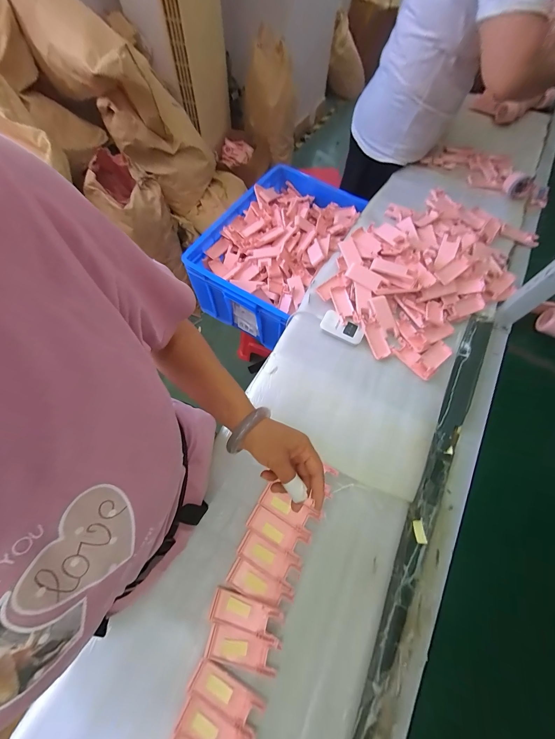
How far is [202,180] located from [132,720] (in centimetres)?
190.9

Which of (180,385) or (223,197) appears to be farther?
(223,197)

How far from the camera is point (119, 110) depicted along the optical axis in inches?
43.42

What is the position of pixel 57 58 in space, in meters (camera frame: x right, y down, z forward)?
(-0.765, -1.083, 0.960)

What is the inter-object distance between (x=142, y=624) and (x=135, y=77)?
155.6 cm

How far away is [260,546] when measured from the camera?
0.447 meters

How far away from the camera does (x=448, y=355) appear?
595 millimetres

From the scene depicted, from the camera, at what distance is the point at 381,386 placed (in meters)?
0.562

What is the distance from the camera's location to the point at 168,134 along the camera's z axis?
131.5 centimetres

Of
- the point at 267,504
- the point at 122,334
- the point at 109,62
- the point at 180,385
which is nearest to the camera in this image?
the point at 122,334

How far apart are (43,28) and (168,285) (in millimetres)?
1343

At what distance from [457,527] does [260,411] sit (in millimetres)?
416

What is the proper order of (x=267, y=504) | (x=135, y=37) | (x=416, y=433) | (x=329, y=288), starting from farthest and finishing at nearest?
(x=135, y=37)
(x=329, y=288)
(x=416, y=433)
(x=267, y=504)

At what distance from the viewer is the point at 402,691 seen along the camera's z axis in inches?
14.90

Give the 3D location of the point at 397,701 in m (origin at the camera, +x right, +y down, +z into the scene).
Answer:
(0.162, 0.451, 0.374)

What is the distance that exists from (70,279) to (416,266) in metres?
0.685

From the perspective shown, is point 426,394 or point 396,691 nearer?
point 396,691

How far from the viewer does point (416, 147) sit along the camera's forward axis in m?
0.843

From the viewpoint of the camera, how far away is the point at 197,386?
0.353 metres

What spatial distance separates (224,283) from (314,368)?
1.154 ft

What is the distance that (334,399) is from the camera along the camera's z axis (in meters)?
0.556

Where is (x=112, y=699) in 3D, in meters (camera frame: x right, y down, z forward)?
(-0.224, 0.447, 0.373)

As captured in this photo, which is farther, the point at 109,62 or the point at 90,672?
the point at 109,62
